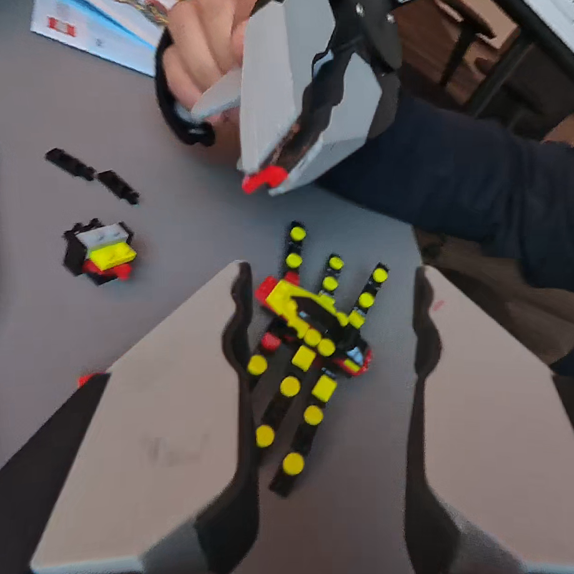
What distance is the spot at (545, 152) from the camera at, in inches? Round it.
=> about 16 in
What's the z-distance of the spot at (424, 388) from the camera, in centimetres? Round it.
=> about 9 cm
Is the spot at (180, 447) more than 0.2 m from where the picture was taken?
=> nope
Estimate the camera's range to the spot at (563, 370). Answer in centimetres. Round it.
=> about 34 cm
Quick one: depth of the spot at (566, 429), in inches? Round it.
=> about 3 in
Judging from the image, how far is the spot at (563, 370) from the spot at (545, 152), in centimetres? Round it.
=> about 18 cm
